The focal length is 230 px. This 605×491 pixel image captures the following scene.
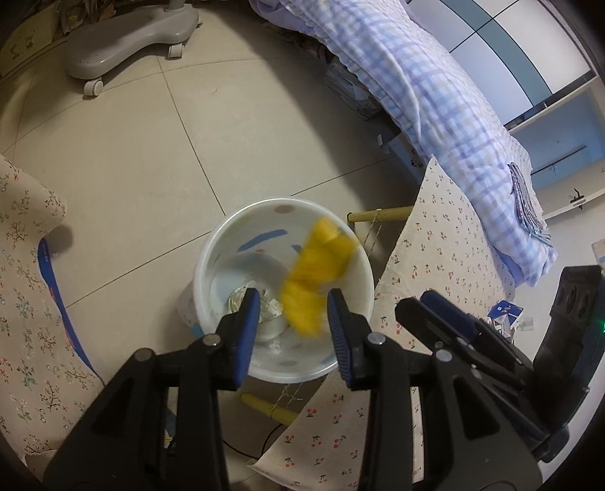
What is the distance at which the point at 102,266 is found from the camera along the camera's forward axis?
37.4cm

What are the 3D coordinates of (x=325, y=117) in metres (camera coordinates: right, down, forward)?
(0.117, -0.433, 0.754)

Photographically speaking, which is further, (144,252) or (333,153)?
(333,153)

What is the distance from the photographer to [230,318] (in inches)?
3.93

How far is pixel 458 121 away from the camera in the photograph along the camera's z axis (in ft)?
1.35

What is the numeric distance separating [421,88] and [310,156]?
1.274 feet

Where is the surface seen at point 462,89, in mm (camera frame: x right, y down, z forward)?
(466, -408, 409)

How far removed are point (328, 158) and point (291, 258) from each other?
462mm

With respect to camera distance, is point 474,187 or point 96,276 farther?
point 474,187

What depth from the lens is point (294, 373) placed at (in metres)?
0.19

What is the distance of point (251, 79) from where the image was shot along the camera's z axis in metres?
0.67

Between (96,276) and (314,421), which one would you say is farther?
(96,276)

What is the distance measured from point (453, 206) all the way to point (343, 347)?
427 mm

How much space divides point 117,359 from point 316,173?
710 mm

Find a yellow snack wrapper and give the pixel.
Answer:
(314, 276)

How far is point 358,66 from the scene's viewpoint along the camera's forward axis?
0.52 m

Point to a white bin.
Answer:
[212, 261]

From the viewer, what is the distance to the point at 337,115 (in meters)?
0.79

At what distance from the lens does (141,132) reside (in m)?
0.48
